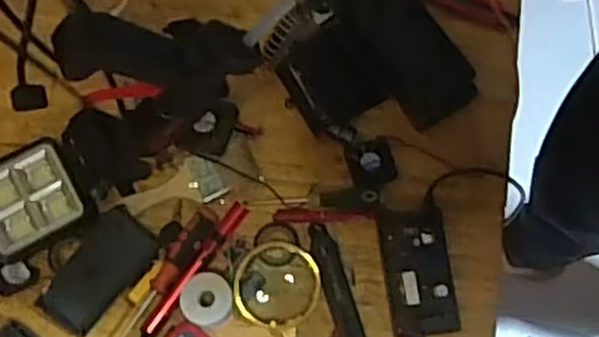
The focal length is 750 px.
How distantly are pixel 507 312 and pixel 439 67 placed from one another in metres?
0.642

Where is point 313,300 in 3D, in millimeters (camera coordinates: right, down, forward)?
(15, 141, 805)

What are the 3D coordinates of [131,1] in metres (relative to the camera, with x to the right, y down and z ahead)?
(-0.189, -0.187, 0.859)

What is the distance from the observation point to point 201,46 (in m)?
0.581

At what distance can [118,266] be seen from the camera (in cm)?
81.5

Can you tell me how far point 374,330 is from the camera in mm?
797

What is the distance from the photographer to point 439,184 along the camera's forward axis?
81.3 centimetres

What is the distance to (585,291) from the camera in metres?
1.323

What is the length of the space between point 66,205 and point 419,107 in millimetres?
395

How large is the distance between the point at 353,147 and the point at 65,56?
0.383 metres

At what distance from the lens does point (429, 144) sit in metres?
0.831

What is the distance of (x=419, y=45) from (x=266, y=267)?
296 mm

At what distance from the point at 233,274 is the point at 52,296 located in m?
0.189

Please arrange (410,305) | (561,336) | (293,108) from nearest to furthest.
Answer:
(410,305), (293,108), (561,336)

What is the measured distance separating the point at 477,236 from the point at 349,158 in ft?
0.544

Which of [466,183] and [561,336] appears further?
[561,336]

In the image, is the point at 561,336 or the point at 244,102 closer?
the point at 244,102

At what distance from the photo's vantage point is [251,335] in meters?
0.811

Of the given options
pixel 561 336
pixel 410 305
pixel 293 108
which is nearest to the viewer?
pixel 410 305

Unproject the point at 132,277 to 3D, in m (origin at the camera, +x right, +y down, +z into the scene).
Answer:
(-0.180, 0.118, 0.816)

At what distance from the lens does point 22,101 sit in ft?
1.997

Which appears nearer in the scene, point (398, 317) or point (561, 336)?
point (398, 317)

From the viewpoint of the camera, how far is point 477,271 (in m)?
0.819
